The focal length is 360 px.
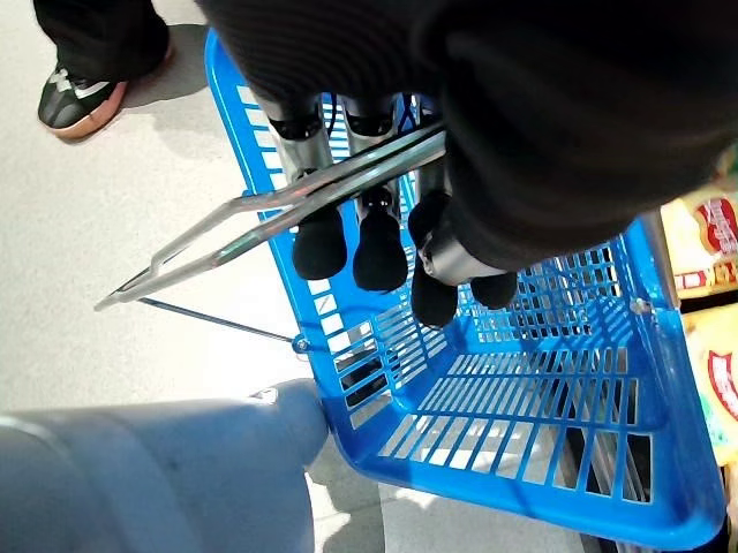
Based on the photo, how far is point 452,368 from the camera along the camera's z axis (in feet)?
1.52

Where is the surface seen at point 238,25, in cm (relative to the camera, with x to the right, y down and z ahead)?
(-2.4, -4.7, 6.3)

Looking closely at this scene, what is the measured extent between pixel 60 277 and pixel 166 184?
0.27 meters

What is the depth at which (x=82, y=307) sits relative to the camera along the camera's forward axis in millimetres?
682

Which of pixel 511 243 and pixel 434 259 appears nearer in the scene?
pixel 511 243

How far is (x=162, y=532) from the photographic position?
125 mm

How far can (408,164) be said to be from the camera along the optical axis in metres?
0.10

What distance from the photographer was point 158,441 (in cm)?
14.4

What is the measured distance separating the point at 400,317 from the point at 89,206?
670 millimetres

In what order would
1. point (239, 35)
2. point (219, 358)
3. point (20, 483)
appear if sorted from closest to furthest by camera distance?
1. point (239, 35)
2. point (20, 483)
3. point (219, 358)

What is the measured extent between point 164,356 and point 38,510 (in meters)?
0.64

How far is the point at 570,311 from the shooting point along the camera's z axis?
410mm

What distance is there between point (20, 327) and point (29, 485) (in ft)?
2.71

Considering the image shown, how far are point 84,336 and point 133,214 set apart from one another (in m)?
0.25

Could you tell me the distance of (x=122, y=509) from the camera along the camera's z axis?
0.12 metres

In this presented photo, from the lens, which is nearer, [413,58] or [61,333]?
[413,58]

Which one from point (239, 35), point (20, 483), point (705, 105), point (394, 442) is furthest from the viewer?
point (394, 442)

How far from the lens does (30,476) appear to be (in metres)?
0.10

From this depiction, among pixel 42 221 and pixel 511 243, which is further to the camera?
pixel 42 221

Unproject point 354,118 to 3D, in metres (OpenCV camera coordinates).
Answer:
(-0.007, -0.057, 0.115)

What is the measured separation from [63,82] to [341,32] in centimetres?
87.1

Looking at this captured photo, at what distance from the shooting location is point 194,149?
0.69 metres

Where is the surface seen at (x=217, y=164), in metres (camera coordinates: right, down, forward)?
(-0.301, -0.251, 0.683)
